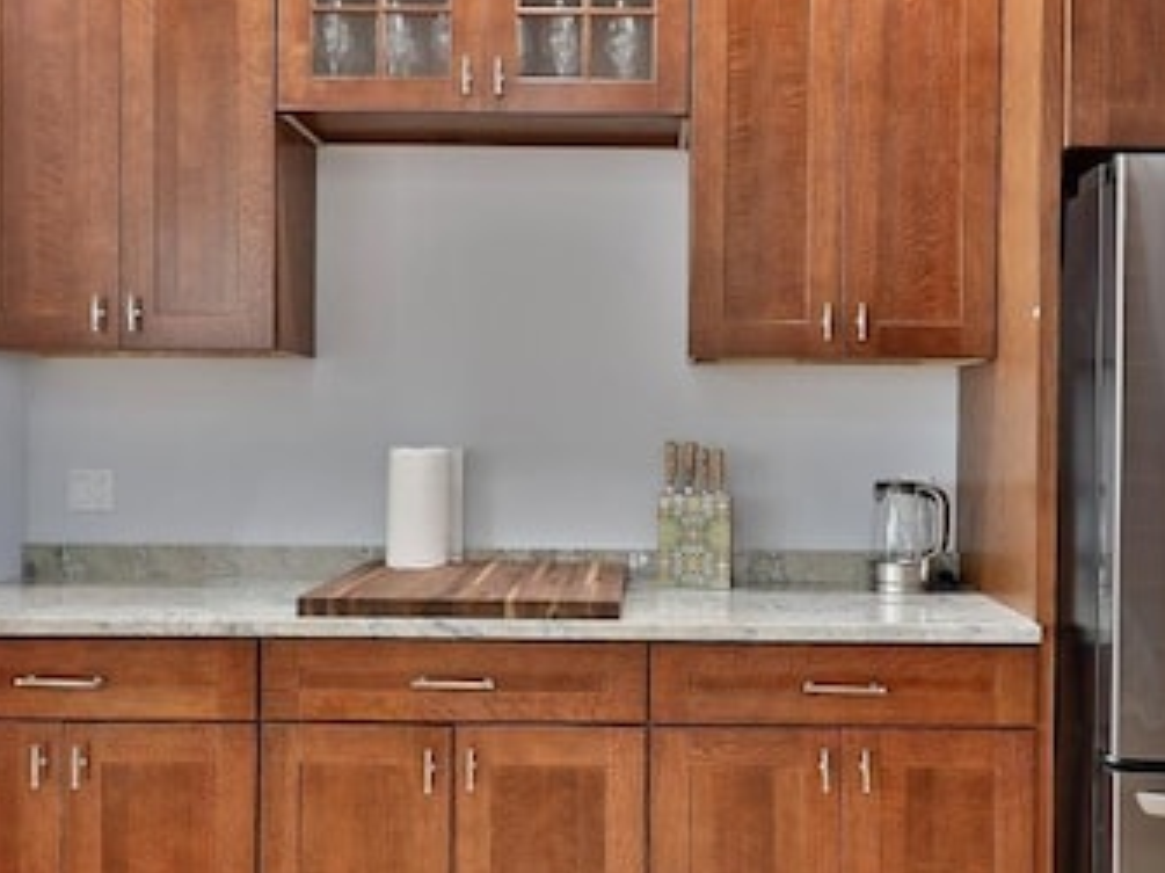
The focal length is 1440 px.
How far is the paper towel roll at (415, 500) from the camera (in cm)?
332.2
